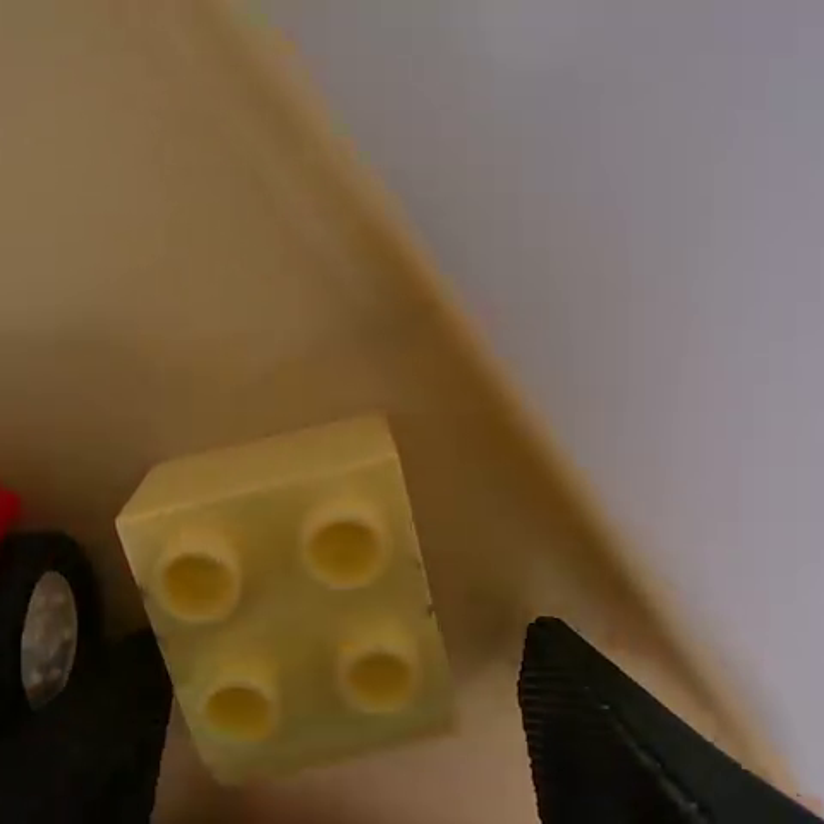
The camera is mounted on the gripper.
Along the camera's viewing axis, the pale yellow four-stud block is 3 in out.
